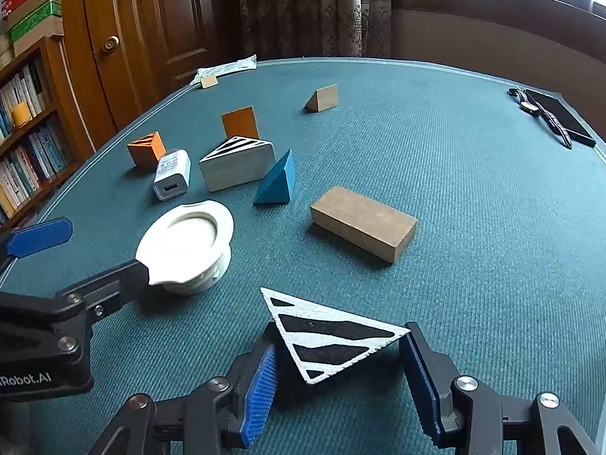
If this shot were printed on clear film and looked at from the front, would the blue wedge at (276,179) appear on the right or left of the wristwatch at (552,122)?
left
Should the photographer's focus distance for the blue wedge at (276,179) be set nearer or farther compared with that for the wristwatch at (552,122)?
nearer
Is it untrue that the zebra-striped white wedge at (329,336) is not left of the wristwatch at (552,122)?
yes
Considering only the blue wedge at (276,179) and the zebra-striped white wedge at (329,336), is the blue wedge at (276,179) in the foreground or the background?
the background
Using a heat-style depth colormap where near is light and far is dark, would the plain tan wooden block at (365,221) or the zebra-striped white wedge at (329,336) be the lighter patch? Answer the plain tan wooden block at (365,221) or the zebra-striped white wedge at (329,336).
the zebra-striped white wedge
